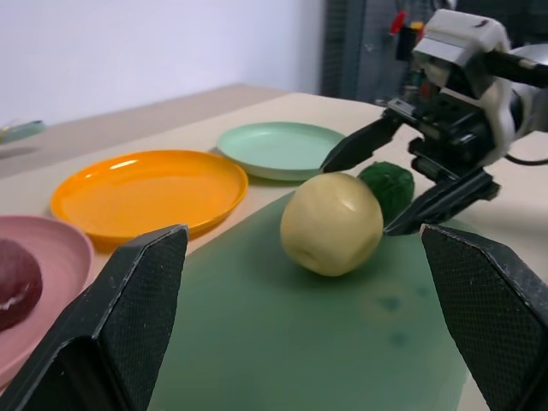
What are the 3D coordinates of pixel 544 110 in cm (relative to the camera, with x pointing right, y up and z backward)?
(20.6, 7.3, -25.4)

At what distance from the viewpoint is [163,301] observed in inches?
3.17

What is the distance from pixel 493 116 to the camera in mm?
233

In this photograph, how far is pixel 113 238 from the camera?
272 millimetres

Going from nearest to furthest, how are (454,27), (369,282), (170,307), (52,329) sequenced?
(52,329), (170,307), (454,27), (369,282)

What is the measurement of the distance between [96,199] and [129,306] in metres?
0.329

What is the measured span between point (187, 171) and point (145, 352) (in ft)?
1.192

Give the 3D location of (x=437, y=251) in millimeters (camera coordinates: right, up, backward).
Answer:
(45, -12, -92)

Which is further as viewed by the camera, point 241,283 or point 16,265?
point 241,283

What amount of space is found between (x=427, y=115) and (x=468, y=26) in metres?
0.067

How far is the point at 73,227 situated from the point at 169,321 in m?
0.235

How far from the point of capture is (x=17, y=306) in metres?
0.199

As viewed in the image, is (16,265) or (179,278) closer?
(179,278)

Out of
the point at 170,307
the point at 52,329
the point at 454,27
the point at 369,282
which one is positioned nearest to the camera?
the point at 52,329

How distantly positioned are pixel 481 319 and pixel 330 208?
0.148 metres

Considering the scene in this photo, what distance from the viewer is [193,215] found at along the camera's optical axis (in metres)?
0.334

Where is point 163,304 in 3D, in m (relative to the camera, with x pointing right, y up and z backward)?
(-0.026, -0.023, -0.080)

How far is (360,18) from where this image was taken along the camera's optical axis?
121.3 cm

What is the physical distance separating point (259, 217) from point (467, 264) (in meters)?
0.263

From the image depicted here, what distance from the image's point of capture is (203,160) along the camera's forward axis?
42.5cm

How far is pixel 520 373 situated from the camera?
63 millimetres

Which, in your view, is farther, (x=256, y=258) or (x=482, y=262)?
(x=256, y=258)

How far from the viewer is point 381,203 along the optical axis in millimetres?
306
